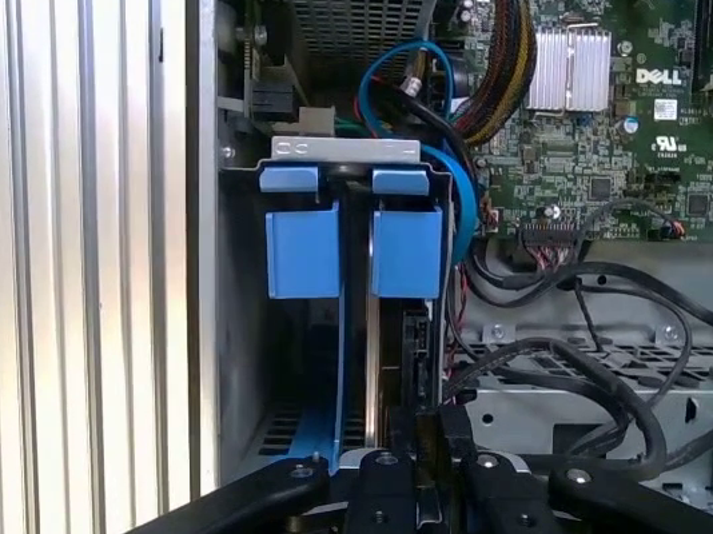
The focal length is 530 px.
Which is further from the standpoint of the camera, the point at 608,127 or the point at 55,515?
the point at 55,515

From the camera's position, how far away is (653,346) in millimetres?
297

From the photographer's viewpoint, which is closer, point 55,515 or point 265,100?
point 265,100

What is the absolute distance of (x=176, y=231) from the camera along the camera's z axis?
1.050ft

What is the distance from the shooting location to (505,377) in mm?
231

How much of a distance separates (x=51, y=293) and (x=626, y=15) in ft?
1.206

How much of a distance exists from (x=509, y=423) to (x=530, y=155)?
146mm

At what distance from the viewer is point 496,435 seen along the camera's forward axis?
22.1 centimetres

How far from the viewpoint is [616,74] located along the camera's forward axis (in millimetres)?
281

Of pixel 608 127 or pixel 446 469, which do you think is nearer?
pixel 446 469

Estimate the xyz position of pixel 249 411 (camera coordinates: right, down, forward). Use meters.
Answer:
(-0.042, 0.057, 0.212)

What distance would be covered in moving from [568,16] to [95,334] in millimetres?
329

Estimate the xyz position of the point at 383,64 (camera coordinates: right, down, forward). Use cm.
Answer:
(1.2, -8.4, 21.8)

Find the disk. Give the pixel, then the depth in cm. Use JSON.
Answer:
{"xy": [407, 252], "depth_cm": 15.8}

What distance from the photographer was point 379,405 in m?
0.168

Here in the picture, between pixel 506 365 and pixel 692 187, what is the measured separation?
6.15 inches

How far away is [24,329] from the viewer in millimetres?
326

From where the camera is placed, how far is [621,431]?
209mm
